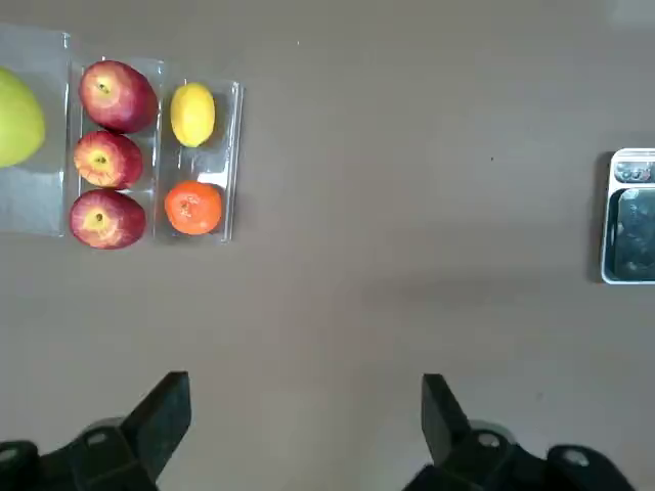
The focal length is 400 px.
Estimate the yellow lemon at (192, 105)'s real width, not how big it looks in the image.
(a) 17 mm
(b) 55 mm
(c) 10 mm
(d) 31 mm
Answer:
(b)
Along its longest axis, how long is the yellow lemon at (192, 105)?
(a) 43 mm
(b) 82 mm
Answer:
(b)
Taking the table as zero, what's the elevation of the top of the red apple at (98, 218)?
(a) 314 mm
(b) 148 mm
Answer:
(b)
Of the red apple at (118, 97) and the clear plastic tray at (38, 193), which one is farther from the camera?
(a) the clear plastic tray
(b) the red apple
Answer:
(a)
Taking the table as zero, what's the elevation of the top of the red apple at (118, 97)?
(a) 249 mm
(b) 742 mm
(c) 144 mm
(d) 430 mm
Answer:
(c)
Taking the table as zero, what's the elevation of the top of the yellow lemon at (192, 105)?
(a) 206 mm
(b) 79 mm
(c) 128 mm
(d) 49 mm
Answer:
(b)
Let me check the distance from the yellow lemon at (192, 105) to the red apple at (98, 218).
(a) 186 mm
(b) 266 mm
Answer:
(a)
